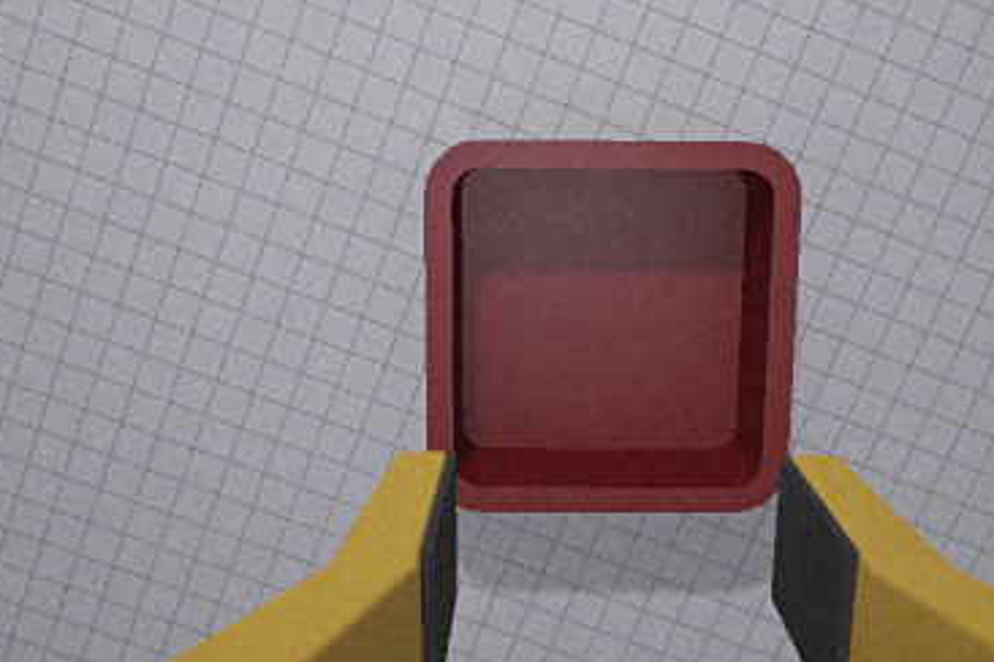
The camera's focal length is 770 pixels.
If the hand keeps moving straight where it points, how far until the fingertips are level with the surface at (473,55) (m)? 0.136 m
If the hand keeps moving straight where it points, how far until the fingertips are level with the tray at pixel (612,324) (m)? 0.129 m
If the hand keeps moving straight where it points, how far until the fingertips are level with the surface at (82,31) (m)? 0.136 m
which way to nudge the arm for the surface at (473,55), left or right left
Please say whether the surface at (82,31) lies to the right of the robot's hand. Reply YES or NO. NO
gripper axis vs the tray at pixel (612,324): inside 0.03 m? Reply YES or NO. YES
